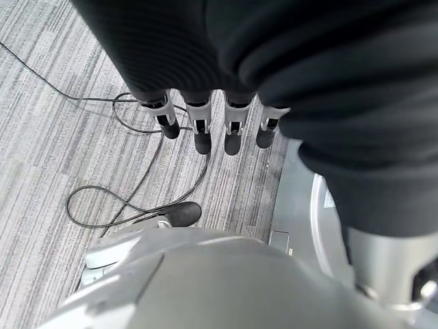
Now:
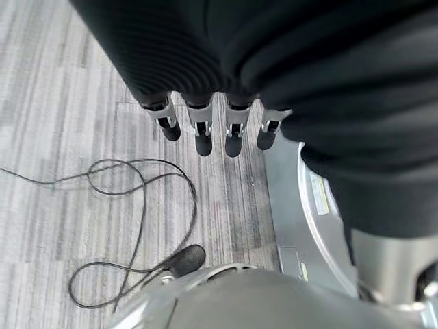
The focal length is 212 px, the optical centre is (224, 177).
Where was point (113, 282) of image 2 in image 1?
[109, 210]
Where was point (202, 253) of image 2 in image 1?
[198, 212]
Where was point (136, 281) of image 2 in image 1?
[130, 216]
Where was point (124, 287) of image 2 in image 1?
[118, 218]
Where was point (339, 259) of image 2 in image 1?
[331, 252]
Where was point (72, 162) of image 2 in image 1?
[102, 87]
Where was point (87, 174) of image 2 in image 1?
[113, 102]
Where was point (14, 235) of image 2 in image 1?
[29, 137]
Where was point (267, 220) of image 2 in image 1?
[269, 203]
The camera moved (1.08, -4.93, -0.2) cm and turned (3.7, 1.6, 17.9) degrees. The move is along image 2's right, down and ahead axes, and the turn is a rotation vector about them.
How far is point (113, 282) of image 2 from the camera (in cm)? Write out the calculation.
Same point in image 1: (109, 210)
Lens distortion: small
Without the rotation = (109, 210) rotated by (-3.7, -1.6, -17.9) degrees = (118, 261)
Parallax in y = 261 − 282 = -21 px
Pixels from centre = 261 − 177 = 84 px
Depth = (focal length × move down − pixels from centre × move ahead) / parallax = (212 × (-4.93) − 84 × (-0.2)) / (-21) = (-1045.16 − (-16.8)) / (-21) = -1028.36 / (-21) = 49.0 cm
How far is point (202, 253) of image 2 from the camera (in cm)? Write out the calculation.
Same point in image 1: (198, 212)
Lens distortion: small
Without the rotation = (198, 212) rotated by (-3.7, -1.6, -17.9) degrees = (206, 234)
Parallax in y = 234 − 253 = -19 px
Pixels from centre = 234 − 177 = 57 px
Depth = (focal length × move down − pixels from centre × move ahead) / parallax = (212 × (-4.93) − 57 × (-0.2)) / (-19) = (-1045.16 − (-11.4)) / (-19) = -1033.76 / (-19) = 54.4 cm
